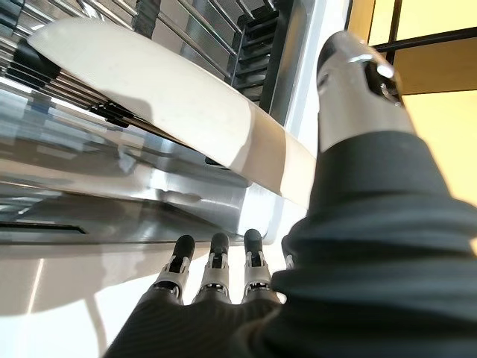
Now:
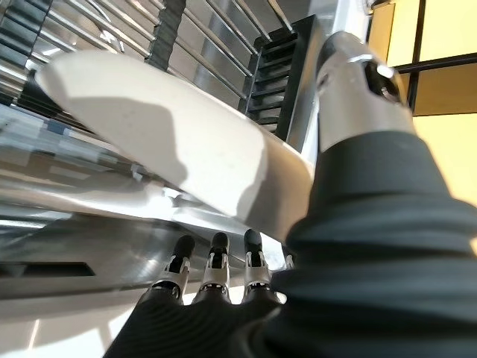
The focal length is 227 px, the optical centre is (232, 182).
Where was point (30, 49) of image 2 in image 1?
[15, 22]
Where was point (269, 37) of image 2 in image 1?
[252, 15]
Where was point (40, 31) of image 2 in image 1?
[24, 4]
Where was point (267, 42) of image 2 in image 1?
[250, 20]
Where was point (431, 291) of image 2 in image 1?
on the gripper
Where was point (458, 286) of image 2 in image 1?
on the gripper
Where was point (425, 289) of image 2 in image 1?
on the gripper
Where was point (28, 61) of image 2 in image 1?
[13, 34]
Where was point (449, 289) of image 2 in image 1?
on the gripper
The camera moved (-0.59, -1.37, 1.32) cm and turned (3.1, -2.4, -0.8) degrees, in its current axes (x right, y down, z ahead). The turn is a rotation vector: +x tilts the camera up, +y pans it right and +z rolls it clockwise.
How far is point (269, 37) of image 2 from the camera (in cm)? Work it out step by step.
In image 1: (252, 15)
Lens distortion: small
Corrected for the turn = (252, 15) rotated by (-3.1, 2.4, 0.8) degrees = (263, 33)
Shift in x = 263 − 269 = -6 px, too small to triangulate
Depth ≈ 27.8 cm
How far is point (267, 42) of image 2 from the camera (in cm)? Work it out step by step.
In image 1: (250, 20)
Lens distortion: small
Corrected for the turn = (250, 20) rotated by (-3.1, 2.4, 0.8) degrees = (261, 38)
Shift in x = 261 − 267 = -6 px, too small to triangulate
Depth ≈ 27.9 cm
